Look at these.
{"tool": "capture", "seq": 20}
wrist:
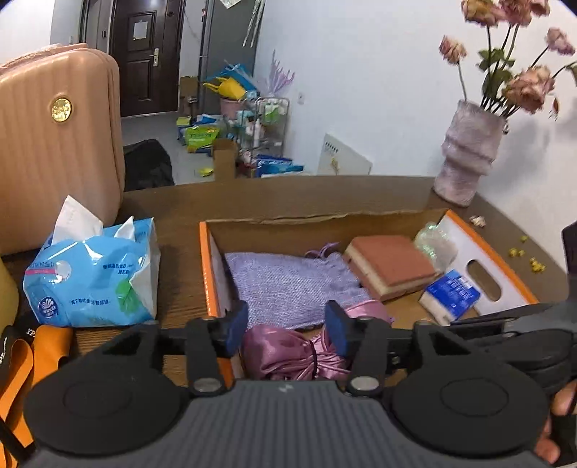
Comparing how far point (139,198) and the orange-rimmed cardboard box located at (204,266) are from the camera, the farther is point (139,198).
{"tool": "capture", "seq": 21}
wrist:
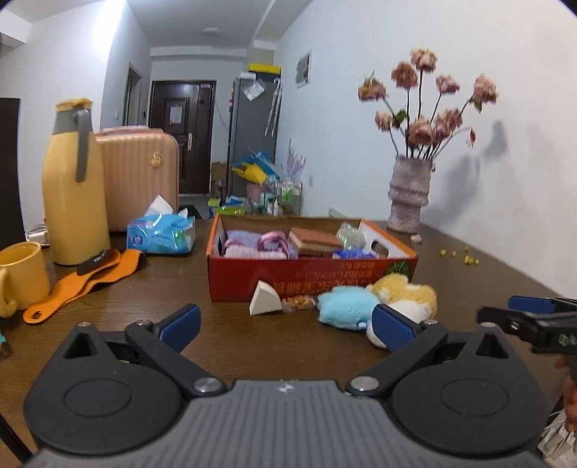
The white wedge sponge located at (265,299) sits 0.343m from the camera.
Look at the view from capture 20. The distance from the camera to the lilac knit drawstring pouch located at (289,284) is 0.236m.
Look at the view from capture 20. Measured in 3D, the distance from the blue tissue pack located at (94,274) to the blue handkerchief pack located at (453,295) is 0.361m.
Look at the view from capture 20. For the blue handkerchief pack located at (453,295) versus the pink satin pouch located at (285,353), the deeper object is the blue handkerchief pack.
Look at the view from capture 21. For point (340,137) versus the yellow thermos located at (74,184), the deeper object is point (340,137).
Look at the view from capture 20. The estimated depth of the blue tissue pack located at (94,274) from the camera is 0.182m.
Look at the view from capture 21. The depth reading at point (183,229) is 0.488m.
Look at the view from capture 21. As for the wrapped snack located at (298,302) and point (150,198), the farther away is point (150,198).
